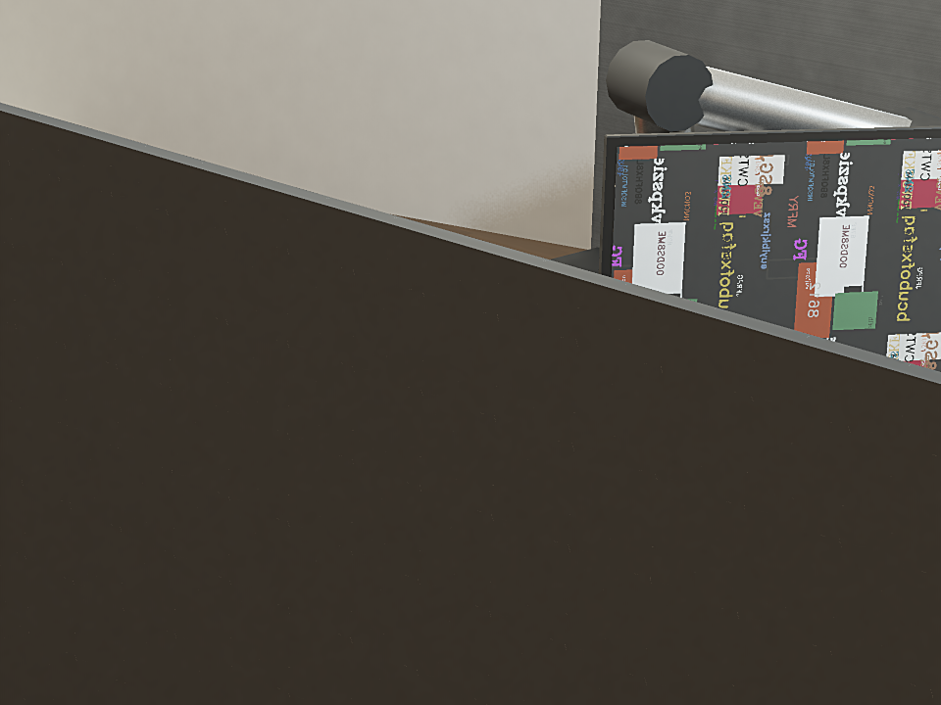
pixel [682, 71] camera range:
222 cm
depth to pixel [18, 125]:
208 cm
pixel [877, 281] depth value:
197 cm
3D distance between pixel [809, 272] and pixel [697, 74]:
35 cm
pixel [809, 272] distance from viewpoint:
195 cm
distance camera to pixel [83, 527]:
214 cm
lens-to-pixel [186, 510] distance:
202 cm
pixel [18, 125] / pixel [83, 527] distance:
38 cm
